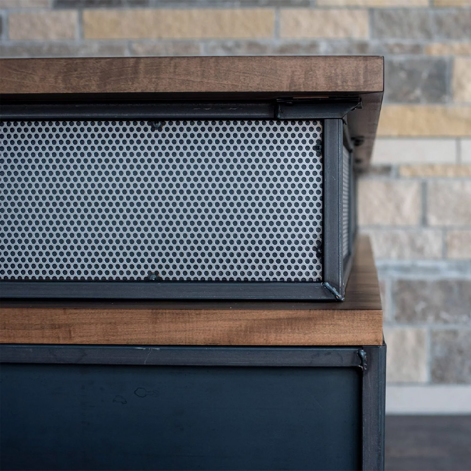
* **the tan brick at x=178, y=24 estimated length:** 0.4m
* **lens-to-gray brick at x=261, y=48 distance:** 1.5m
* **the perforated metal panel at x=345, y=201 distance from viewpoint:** 1.0m
